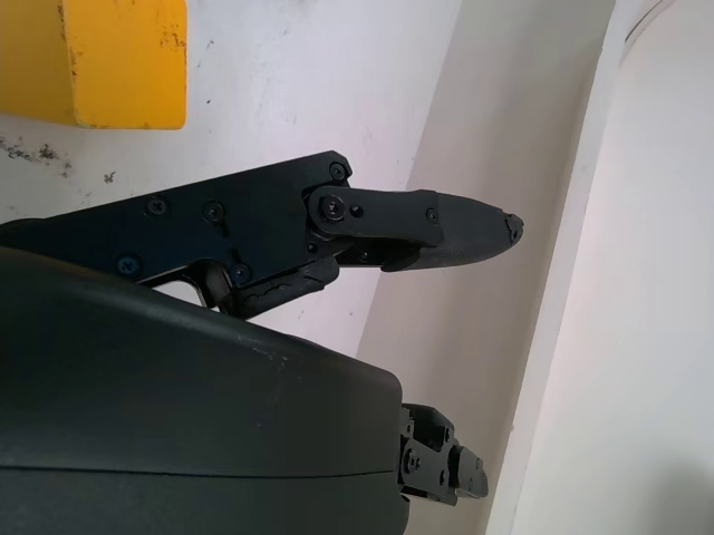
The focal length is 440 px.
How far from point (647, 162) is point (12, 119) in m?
0.930

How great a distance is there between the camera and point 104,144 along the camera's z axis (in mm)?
192

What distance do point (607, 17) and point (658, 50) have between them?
0.407ft

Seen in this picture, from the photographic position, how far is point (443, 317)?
0.758 metres

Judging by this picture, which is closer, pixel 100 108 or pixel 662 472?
pixel 100 108

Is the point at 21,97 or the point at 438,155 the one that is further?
the point at 438,155

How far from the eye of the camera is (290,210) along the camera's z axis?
0.288ft

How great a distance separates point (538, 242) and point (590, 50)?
0.440 m

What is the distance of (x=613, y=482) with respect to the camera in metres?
0.707

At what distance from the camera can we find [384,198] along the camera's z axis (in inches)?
3.78

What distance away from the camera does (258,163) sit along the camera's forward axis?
307 mm

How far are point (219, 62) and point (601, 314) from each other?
28.78 inches

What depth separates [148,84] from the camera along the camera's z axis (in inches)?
5.84

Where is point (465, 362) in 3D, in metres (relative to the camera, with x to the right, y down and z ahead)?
(0.168, 0.160, 0.743)

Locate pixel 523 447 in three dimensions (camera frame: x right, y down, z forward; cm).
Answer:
(22.5, 25.7, 62.5)

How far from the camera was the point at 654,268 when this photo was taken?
75.3 cm

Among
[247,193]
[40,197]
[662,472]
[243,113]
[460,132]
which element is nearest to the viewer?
[247,193]

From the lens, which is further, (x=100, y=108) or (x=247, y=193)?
(x=100, y=108)

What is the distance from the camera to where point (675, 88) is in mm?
837

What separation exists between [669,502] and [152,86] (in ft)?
2.916

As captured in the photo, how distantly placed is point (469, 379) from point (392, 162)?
1.259 ft

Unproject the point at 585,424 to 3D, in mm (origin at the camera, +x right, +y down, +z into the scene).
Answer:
(364, 260, 725)

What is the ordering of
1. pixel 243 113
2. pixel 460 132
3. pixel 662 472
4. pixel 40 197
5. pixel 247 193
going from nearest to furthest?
pixel 247 193 < pixel 40 197 < pixel 243 113 < pixel 662 472 < pixel 460 132
